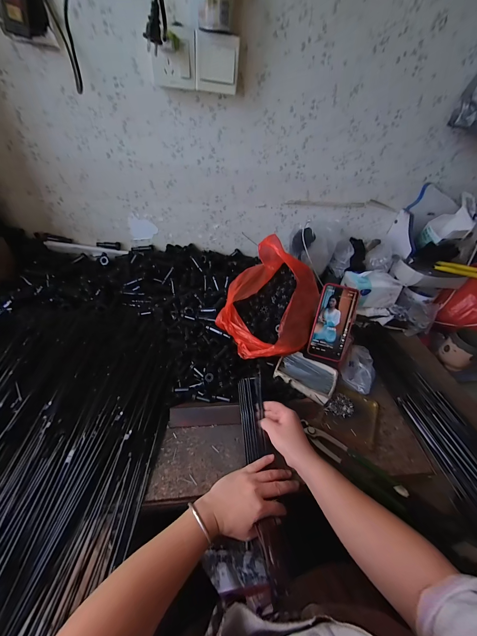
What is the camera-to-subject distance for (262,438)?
0.45m

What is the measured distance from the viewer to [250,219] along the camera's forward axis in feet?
2.54

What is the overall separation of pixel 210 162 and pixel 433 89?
57.5 cm

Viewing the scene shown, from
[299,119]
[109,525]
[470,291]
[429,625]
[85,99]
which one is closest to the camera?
[429,625]

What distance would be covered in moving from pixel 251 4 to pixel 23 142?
564 millimetres

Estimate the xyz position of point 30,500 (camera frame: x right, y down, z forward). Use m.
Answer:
(-0.299, 0.263, 0.357)

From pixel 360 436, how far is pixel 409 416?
13.3 centimetres

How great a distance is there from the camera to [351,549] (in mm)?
334

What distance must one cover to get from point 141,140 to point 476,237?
997 millimetres

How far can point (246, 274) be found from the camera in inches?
25.36

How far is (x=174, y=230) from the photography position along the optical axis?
0.77 metres

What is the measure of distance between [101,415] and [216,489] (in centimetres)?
24.0

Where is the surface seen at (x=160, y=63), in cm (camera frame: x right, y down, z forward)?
(-15.3, -50.4, 49.1)

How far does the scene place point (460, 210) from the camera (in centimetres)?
77.2

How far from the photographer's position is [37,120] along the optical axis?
0.55 meters

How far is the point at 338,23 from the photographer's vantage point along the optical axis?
1.675 feet

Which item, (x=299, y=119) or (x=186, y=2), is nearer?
(x=186, y=2)

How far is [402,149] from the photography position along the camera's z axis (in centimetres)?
69.3

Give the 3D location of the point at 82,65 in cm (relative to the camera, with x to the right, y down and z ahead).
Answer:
(-31.8, -51.4, 50.7)

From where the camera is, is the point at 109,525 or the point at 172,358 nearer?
the point at 109,525

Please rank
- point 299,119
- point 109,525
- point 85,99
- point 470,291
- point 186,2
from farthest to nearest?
1. point 470,291
2. point 299,119
3. point 85,99
4. point 186,2
5. point 109,525

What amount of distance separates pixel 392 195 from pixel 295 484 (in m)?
0.85

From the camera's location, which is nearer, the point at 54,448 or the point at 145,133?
the point at 54,448
